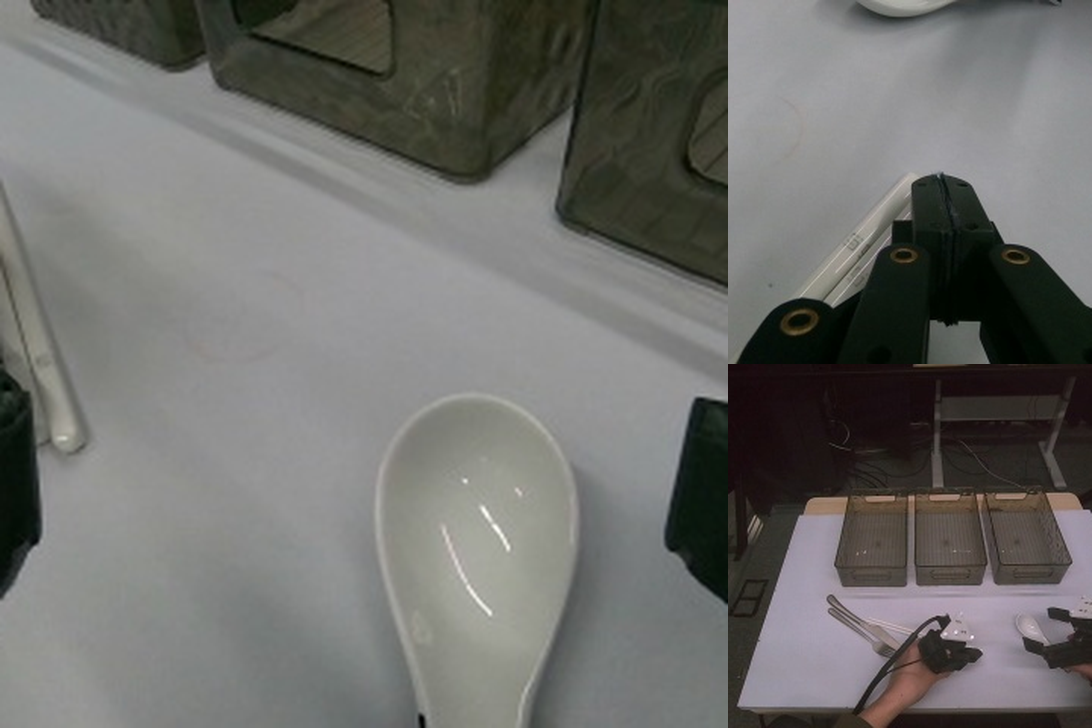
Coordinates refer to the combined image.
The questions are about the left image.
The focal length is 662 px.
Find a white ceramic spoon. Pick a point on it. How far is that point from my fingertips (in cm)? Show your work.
Where the fingertips would meet: pixel (336, 402), depth ~ 11.2 cm
White ceramic spoon: pixel (477, 547), depth ~ 14.8 cm
Forward = object depth - fingertip depth = 14.8 - 11.2 = 3.6 cm
Right of the fingertips ~ 3.5 cm
Down from the fingertips ~ 3.5 cm
Distance = sqrt(forward**2 + right**2 + down**2) = sqrt(3.6**2 + 3.5**2 + 3.5**2) = 6.1 cm
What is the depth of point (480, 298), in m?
0.199
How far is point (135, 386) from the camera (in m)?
0.198
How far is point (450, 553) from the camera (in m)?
0.148
